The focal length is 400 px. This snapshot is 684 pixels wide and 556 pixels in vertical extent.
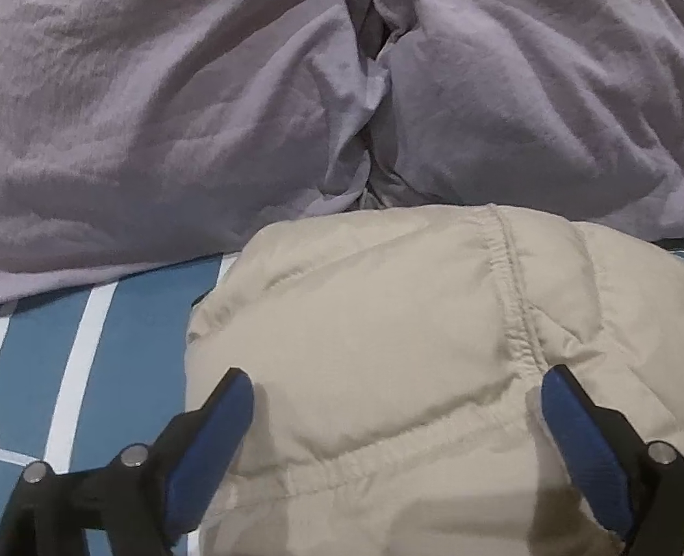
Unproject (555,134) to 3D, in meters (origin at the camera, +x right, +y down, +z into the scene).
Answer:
(0.161, -0.111, 0.259)

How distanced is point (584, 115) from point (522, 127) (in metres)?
0.055

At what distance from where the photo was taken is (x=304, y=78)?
27.9 cm

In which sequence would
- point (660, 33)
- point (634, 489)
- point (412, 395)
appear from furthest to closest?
point (660, 33), point (412, 395), point (634, 489)

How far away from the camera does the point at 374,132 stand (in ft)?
1.025

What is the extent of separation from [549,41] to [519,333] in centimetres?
24.7

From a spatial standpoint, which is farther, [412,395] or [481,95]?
[481,95]

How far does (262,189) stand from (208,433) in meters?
0.252

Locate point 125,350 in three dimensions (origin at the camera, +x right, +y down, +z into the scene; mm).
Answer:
(-175, 58, 282)

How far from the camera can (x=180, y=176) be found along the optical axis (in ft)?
0.917

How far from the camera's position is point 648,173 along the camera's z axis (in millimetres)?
274

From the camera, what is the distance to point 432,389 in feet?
0.365

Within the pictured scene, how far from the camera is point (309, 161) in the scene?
12.36 inches

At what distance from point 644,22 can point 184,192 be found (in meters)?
0.394

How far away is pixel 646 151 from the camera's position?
0.264m

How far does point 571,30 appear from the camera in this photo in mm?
223

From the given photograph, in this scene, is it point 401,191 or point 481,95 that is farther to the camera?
point 401,191

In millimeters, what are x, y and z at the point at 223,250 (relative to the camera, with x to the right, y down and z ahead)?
(-105, -24, 342)

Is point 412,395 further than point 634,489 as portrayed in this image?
Yes

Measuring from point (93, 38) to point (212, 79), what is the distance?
0.103m

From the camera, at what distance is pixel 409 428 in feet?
0.359

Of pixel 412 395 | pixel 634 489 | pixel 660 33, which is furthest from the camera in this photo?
pixel 660 33

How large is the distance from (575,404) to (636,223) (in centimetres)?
33.3
